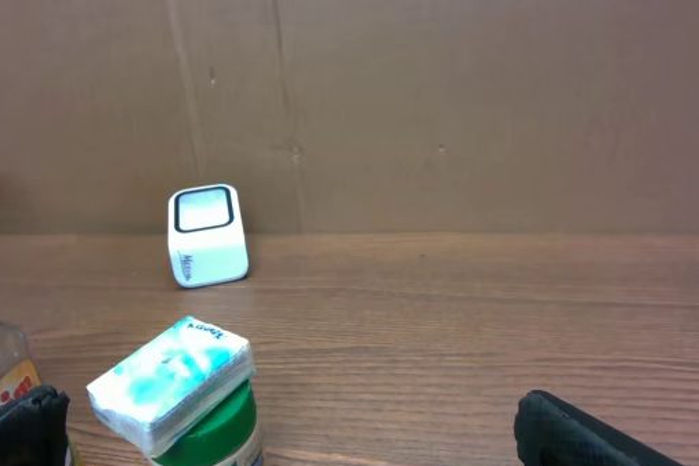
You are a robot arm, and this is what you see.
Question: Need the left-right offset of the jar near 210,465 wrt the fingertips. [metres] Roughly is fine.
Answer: left by 0.05 metres

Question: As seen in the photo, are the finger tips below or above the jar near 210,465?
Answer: above

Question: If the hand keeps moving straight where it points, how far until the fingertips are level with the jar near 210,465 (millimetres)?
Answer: about 93 millimetres

